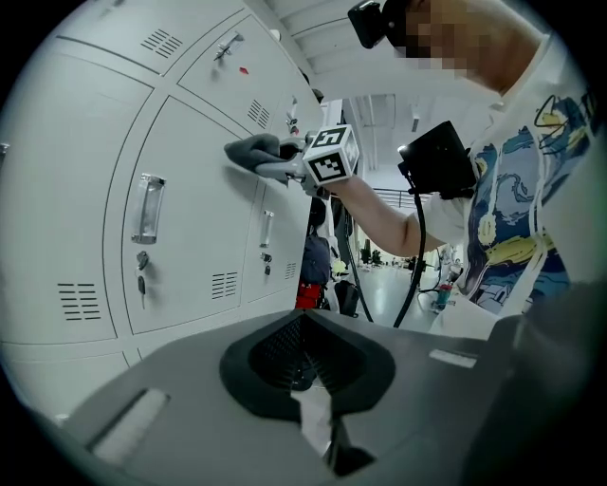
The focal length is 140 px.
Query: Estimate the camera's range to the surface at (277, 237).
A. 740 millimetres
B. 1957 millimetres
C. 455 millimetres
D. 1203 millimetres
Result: C. 455 millimetres
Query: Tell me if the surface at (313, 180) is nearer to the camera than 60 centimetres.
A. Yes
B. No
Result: A. Yes
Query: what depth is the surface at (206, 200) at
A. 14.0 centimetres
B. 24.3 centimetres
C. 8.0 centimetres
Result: B. 24.3 centimetres
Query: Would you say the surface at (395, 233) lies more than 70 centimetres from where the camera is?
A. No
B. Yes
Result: A. No
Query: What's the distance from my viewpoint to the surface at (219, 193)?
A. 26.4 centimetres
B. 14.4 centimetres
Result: A. 26.4 centimetres
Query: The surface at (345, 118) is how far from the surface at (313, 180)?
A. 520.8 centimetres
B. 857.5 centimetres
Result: A. 520.8 centimetres
